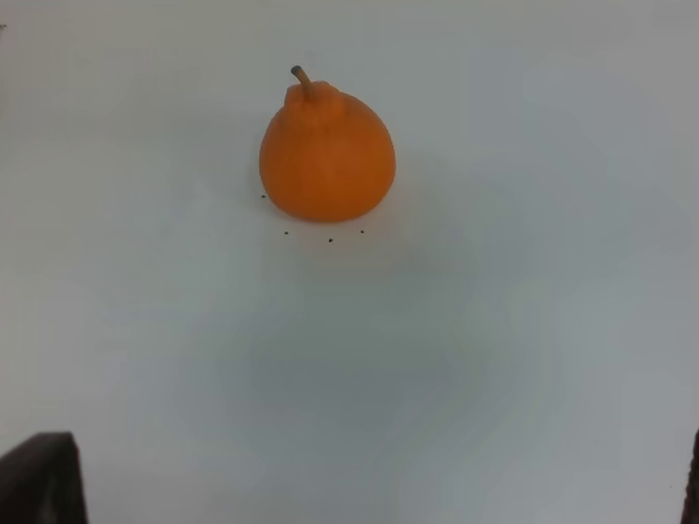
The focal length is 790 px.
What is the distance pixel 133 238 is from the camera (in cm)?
50.6

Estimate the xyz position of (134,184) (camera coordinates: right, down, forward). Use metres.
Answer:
(-0.144, -0.052, 0.538)

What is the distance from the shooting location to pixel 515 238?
48.6cm

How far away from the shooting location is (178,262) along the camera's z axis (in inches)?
19.28

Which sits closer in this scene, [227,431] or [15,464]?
[15,464]

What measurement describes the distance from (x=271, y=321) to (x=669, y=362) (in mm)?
217

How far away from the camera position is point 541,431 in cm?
39.9

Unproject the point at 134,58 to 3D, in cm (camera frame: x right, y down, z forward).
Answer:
(-16.9, -16.0, 63.6)

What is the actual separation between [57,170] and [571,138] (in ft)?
1.157

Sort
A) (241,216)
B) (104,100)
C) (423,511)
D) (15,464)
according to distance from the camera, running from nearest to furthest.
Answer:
(15,464) → (423,511) → (241,216) → (104,100)

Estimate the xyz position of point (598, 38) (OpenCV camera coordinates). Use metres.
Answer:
(0.190, -0.170, 0.615)

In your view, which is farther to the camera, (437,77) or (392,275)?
(437,77)

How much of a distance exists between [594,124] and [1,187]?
15.98 inches

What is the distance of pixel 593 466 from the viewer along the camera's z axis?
38.5 centimetres

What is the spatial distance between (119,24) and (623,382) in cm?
49.4

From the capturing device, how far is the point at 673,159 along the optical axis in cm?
52.2

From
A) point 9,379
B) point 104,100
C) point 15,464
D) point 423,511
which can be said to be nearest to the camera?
point 15,464

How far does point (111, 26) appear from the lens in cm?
66.8

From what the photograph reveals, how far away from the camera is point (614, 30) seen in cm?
62.0

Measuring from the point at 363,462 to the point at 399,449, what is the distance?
1.9 cm

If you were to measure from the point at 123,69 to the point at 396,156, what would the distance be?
0.238m

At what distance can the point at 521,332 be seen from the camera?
1.442ft

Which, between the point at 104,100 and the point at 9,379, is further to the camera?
the point at 104,100
